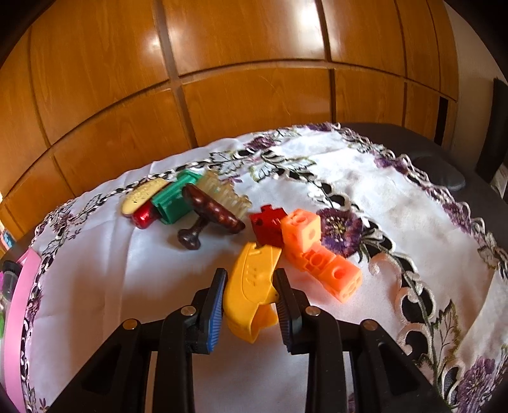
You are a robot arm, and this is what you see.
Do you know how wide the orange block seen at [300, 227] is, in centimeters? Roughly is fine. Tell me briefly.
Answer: I'd put it at 3 centimeters.
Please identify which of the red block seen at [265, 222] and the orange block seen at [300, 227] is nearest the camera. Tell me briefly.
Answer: I'd say the orange block.
